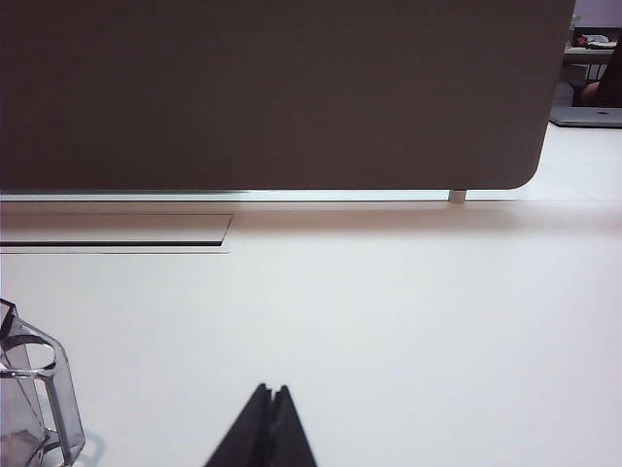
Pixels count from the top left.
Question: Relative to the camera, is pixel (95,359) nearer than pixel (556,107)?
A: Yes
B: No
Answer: A

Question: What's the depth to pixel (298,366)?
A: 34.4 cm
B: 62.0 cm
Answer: A

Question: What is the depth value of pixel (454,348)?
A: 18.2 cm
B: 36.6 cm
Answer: B

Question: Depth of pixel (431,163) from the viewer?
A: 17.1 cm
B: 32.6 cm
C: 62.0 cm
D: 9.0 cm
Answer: C

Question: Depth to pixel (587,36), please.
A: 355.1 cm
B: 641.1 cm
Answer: A

